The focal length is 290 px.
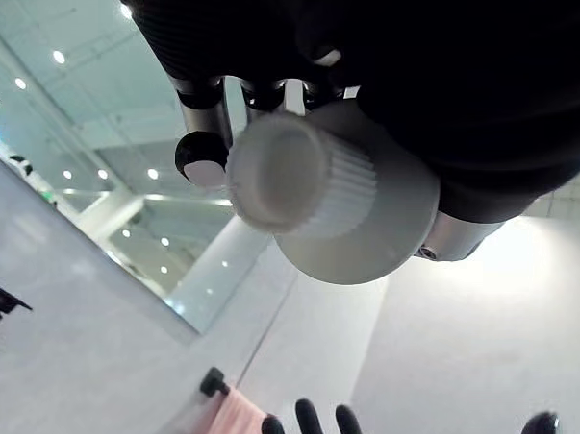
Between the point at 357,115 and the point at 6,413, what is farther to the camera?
the point at 6,413

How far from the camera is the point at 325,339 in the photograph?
1.223 meters

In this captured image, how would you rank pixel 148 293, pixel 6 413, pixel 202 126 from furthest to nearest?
pixel 148 293 → pixel 6 413 → pixel 202 126

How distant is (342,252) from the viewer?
0.267ft

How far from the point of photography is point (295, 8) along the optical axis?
0.053 meters

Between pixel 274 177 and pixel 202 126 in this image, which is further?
pixel 202 126

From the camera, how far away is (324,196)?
0.061 m

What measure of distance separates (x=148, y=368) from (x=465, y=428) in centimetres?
118.2

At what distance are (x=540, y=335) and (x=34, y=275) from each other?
5.726ft

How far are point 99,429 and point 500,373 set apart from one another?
4.640 ft

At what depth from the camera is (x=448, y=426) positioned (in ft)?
3.665

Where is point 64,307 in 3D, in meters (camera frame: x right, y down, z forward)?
(-0.359, 0.146, 0.474)

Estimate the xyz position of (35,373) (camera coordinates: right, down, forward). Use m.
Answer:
(-0.382, 0.235, 0.441)

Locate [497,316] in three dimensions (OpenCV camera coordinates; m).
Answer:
(0.961, 0.461, 1.359)

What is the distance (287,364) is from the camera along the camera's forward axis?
3.338 feet

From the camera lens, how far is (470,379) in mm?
1209

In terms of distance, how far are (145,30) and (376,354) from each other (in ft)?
5.018

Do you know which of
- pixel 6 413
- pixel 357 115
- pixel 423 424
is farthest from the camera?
pixel 423 424

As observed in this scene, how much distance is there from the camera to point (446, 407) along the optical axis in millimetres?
1160

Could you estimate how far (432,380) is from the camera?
1235mm

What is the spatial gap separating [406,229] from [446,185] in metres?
0.013

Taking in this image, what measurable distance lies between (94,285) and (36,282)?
82 mm

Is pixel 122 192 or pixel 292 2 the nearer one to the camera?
pixel 292 2
